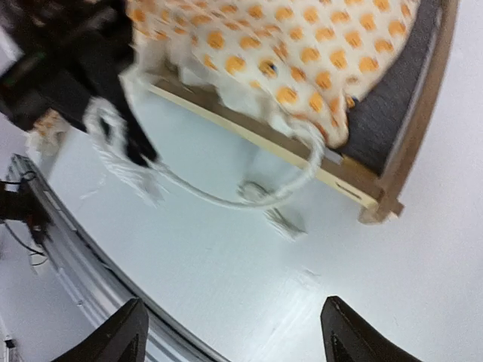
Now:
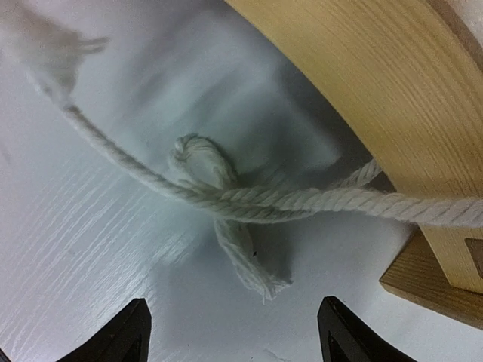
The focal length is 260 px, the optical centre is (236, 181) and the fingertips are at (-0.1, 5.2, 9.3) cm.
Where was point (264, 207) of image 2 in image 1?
[275, 199]
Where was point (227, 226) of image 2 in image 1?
[267, 214]
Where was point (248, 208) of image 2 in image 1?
[270, 202]
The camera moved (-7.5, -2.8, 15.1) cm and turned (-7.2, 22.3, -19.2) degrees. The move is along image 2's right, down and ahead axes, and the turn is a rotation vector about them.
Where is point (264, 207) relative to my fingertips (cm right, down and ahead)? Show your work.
In image 1: (275, 199)
Lens distortion: small
With the camera's turn undone = (275, 199) rotated by (7.2, -22.3, 19.2) degrees = (171, 161)
Shift in x = 171 - 264 = -93 px
Pixels from centre = 171 - 236 = -65 px
Depth = (focal length * move right - pixels from centre * move ahead) / shift = (260 * (-7.5) - (-65) * 15.1) / (-93) = (-1950 - (-981.5)) / (-93) = -968.5 / (-93) = 10.4 cm
Right of the camera = (x - centre x) * depth / focal length = (264 - 236) * 10.4 / 260 = 1.1 cm
Down from the camera = (y - centre y) * depth / focal length = (207 - 181) * 10.4 / 260 = 1.0 cm
From the fingertips = (right, down, depth) - fingertips = (1.1, 1.0, 10.4) - (-0.1, 5.2, 9.3) = (1.2, -4.2, 1.1) cm
Would closing now pinch that exact spot? no
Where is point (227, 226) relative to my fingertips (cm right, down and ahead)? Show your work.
In image 1: (267, 214)
Lens distortion: small
With the camera's turn undone = (267, 214) rotated by (7.2, -22.3, 19.2) degrees = (158, 173)
Shift in x = 158 - 227 = -69 px
Pixels from centre = 158 - 236 = -78 px
Depth = (focal length * move right - pixels from centre * move ahead) / shift = (260 * (-7.5) - (-78) * 15.1) / (-69) = (-1950 - (-1177.8)) / (-69) = -772.2 / (-69) = 11.2 cm
Right of the camera = (x - centre x) * depth / focal length = (227 - 236) * 11.2 / 260 = -0.4 cm
Down from the camera = (y - centre y) * depth / focal length = (226 - 181) * 11.2 / 260 = 1.9 cm
From the fingertips = (right, down, depth) - fingertips = (-0.4, 1.9, 11.2) - (-0.1, 5.2, 9.3) = (-0.3, -3.3, 1.9) cm
Would closing now pinch that exact spot? no
